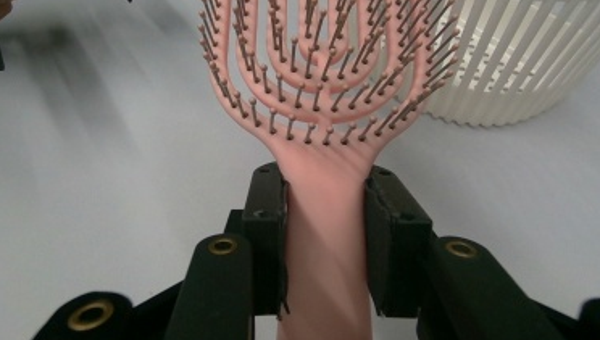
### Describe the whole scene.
Two black gripper jaws close on the handle of a pink hairbrush with curved open rows of brownish bristles. Behind it at the upper right is a white slatted basket on a plain pale grey surface. A blurry shadow and a bit of something dark appear at the upper left.

### Which is closest to the camera between the pink hairbrush at column 325, row 92 and the spot at column 12, row 310?
pink hairbrush at column 325, row 92

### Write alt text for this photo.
A pink hairbrush held by its handle between two black gripper jaws.

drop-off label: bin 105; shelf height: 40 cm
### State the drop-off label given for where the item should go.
Bin 105

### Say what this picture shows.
A black gripper is holding a pink vented hairbrush above a pale surface, with a white slatted basket behind it.

